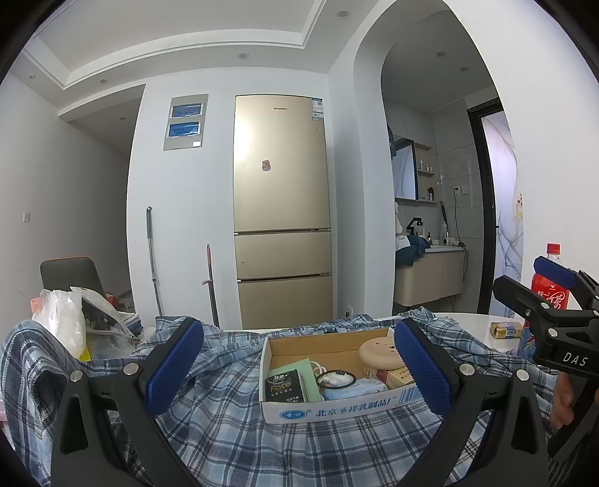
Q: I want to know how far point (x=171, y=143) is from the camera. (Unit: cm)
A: 146.4 centimetres
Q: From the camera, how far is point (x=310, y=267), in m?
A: 1.263 metres
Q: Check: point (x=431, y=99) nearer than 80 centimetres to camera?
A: No
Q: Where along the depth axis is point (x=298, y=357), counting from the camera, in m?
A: 0.391 metres
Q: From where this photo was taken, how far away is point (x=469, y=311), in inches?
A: 67.9 inches
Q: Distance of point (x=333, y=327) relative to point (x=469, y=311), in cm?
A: 202.9 centimetres
